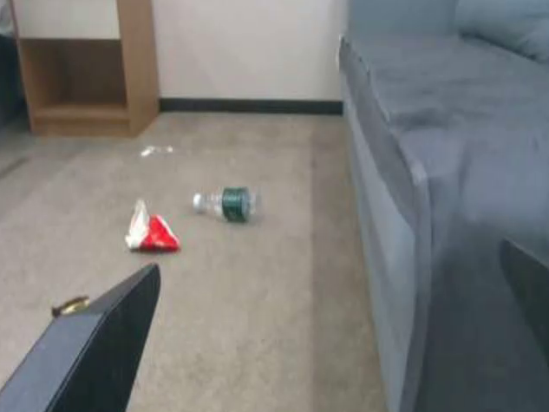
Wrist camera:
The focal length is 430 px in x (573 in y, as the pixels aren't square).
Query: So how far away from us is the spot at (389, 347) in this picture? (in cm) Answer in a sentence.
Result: Relative to the camera, the spot at (389, 347) sits at a depth of 49.9 centimetres.
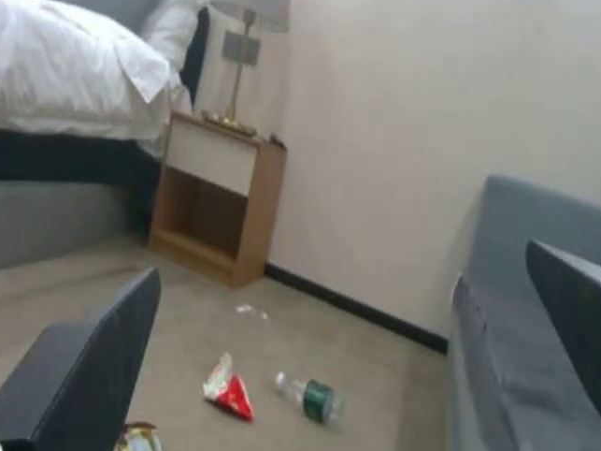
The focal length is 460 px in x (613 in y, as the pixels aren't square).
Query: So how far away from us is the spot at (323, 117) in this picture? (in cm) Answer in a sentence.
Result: Relative to the camera, the spot at (323, 117) sits at a depth of 199.0 centimetres.
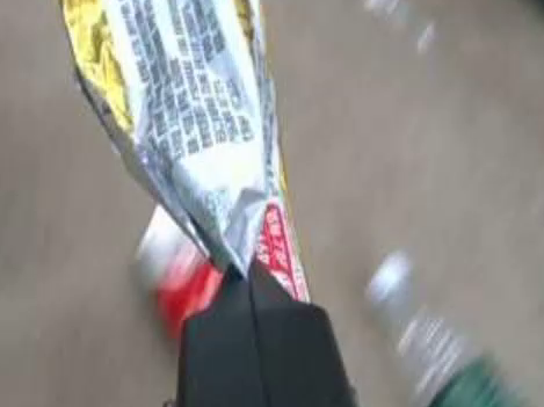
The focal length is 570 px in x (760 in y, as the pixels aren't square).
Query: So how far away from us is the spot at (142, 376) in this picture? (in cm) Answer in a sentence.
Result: Relative to the camera, the spot at (142, 376) sits at a depth of 38.0 centimetres.
